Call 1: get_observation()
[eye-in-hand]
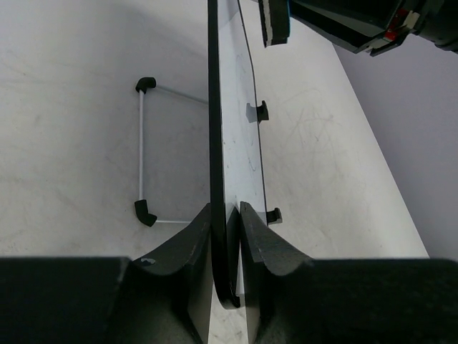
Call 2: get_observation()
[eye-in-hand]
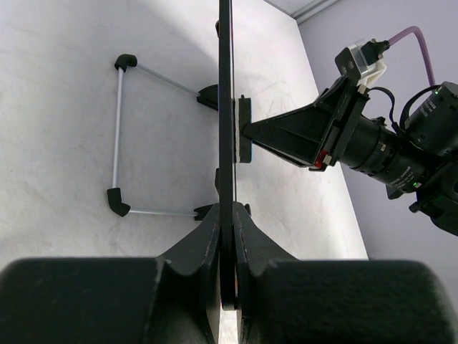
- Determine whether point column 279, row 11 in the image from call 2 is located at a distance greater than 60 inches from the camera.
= no
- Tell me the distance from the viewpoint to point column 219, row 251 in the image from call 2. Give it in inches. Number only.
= 4
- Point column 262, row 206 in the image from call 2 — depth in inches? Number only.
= 16
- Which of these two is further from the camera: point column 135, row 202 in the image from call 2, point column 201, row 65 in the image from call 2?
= point column 201, row 65 in the image from call 2
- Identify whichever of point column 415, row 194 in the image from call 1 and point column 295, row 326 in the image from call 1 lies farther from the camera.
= point column 415, row 194 in the image from call 1
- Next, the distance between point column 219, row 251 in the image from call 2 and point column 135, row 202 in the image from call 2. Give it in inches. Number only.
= 7
